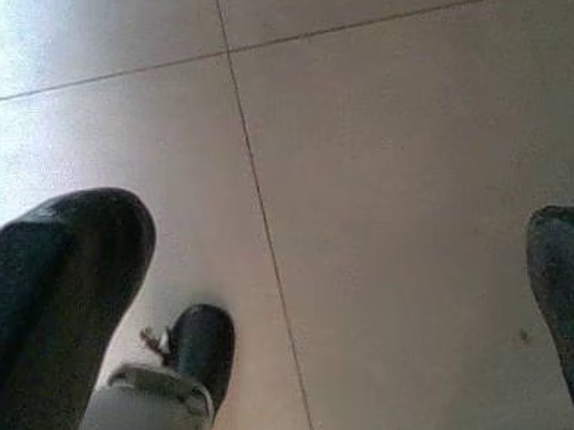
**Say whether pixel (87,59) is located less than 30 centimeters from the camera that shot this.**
no

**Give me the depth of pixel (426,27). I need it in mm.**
632 millimeters

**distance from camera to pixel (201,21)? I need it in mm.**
622 millimeters

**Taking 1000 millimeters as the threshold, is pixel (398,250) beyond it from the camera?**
no

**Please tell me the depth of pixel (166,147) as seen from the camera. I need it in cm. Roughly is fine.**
61 centimeters

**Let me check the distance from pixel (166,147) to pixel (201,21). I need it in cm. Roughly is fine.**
14 centimeters

